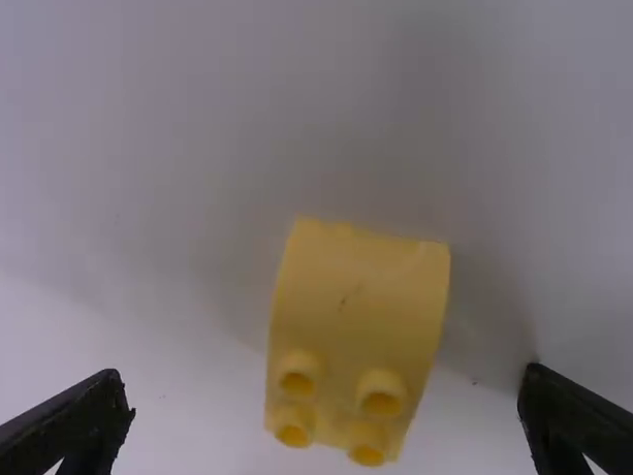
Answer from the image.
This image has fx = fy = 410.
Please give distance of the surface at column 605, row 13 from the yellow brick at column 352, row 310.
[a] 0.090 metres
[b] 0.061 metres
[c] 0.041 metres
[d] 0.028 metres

b

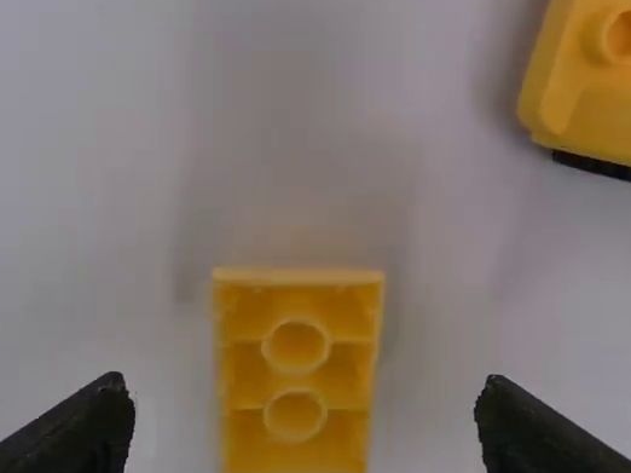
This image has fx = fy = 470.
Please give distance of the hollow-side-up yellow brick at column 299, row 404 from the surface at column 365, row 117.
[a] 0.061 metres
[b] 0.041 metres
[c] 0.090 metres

a

